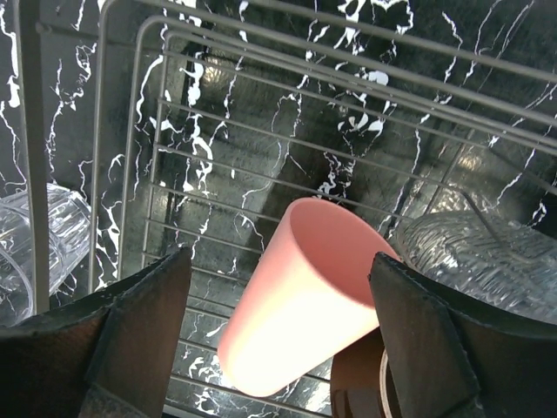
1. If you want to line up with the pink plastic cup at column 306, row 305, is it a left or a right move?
Right for the pink plastic cup at column 306, row 305.
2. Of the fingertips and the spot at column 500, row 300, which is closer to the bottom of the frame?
The spot at column 500, row 300 is closer to the bottom edge than the fingertips.
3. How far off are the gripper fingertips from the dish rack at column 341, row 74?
It's 5.4in.
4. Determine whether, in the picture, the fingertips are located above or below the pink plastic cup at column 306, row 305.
The fingertips appear above the pink plastic cup at column 306, row 305 in the picture.
